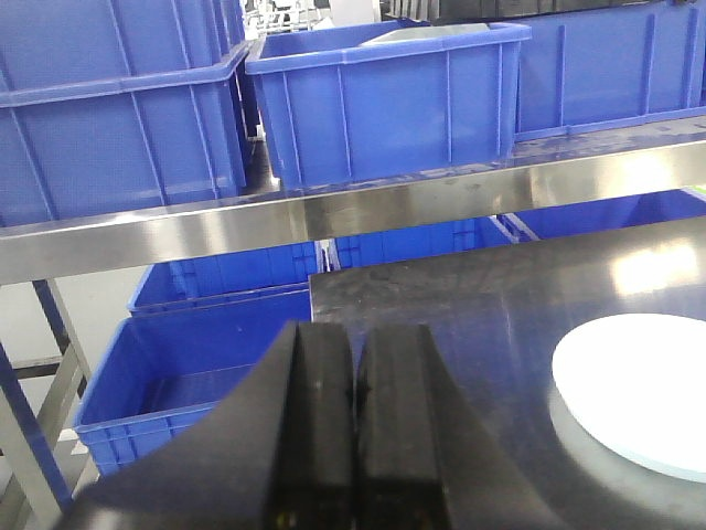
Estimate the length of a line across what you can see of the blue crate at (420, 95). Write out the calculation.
Real size ≈ 31.6 cm
Opposite edges: (262, 114), (515, 84)
Size in the image = √((515 − 262)² + (114 − 84)²) = 255 px
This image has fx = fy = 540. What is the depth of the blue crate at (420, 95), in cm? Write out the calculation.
Depth = focal length × real size ÷ size in the image = 540 × 31.6 ÷ 255 = 66.9 cm
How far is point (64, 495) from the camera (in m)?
0.825
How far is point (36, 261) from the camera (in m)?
0.643
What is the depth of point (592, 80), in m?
0.795
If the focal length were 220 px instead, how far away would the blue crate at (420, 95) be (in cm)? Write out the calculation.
Depth = focal length × real size ÷ size in the image = 220 × 31.6 ÷ 255 = 27.3 cm
